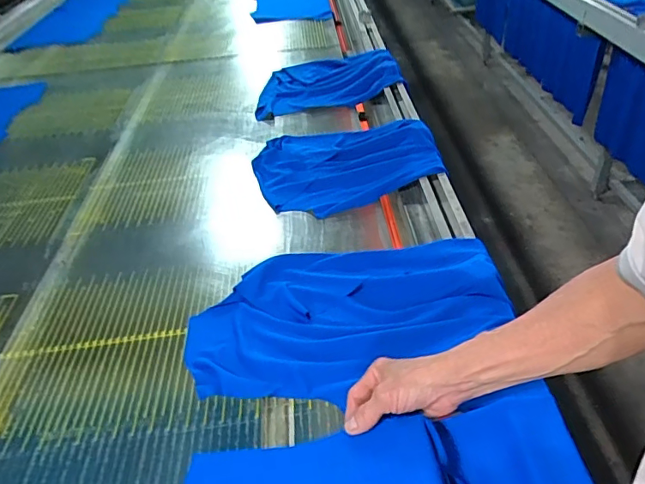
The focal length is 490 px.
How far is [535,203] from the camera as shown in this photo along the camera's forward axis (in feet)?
6.65

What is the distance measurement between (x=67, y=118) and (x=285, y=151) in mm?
593

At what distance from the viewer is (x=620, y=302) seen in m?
0.41

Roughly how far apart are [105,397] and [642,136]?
5.976 feet

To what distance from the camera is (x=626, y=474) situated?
3.793 feet

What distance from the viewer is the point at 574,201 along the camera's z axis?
203.5 cm

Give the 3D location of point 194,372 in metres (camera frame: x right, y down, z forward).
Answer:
(-0.156, 0.159, 0.613)

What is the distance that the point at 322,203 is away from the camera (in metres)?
0.85

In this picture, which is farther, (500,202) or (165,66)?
(500,202)

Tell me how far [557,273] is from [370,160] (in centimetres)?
110.7

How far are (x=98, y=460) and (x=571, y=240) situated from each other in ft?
5.86

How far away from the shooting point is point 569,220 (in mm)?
1931

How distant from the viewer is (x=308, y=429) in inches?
21.39

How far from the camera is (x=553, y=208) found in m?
2.00

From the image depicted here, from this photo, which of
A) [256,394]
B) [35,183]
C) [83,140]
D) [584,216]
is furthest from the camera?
[584,216]

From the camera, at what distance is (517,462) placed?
1.528 feet

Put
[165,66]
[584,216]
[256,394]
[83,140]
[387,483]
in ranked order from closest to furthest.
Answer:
[387,483] → [256,394] → [83,140] → [165,66] → [584,216]

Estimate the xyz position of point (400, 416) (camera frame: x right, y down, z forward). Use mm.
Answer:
(80, 178, 490)

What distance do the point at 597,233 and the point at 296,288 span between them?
1.53 meters

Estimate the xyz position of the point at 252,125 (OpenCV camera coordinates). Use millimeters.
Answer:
(-154, -259, 1103)

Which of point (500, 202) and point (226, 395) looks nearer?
point (226, 395)

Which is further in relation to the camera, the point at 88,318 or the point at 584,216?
the point at 584,216

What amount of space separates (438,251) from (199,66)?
3.340ft
